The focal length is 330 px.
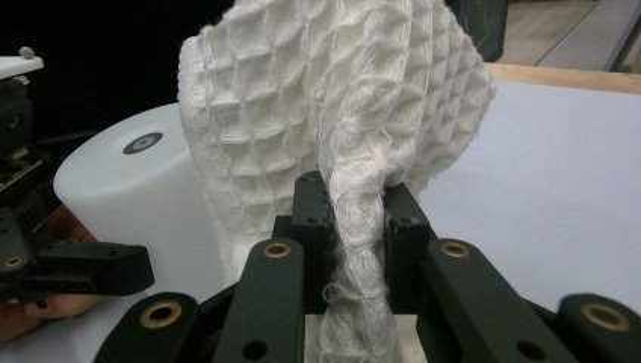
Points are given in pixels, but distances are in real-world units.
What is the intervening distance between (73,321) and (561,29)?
8.765ft

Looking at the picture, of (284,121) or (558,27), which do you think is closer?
(284,121)

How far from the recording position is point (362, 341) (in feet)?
0.259

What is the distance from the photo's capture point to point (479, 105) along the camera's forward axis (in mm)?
127

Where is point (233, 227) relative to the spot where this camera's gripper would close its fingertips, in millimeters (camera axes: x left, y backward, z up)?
(40, -5, -10)

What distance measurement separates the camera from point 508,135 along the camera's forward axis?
293 millimetres

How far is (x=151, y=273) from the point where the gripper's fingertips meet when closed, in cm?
10.2

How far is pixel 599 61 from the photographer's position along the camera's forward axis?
1.583 m

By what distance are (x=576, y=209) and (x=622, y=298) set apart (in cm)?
6.5

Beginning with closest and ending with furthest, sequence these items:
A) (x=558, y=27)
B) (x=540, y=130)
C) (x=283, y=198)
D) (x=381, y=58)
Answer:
(x=381, y=58)
(x=283, y=198)
(x=540, y=130)
(x=558, y=27)

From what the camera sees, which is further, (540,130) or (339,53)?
(540,130)

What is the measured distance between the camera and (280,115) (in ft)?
0.314

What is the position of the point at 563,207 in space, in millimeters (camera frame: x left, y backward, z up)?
(-164, -220, -18)

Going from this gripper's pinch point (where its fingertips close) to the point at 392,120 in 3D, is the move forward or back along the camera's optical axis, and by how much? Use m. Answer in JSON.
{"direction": "back", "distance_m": 0.023}

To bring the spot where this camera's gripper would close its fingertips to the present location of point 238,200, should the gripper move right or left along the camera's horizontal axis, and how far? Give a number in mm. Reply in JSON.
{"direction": "left", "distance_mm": 36}

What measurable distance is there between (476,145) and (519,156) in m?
0.035

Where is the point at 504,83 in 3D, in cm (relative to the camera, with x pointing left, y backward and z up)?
(-20.8, -36.9, 11.0)

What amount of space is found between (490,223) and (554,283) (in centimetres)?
5.2

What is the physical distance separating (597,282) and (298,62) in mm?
200

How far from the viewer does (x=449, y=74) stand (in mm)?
100

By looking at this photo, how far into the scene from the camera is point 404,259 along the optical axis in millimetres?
77

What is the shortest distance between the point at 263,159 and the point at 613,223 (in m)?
0.227

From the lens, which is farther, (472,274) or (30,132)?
(30,132)

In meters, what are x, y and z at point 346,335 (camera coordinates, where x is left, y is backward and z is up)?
(-0.007, -0.079, -0.037)

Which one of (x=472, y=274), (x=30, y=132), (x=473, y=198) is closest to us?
(x=472, y=274)

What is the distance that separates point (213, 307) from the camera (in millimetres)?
64

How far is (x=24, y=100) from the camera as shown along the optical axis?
16.6 centimetres
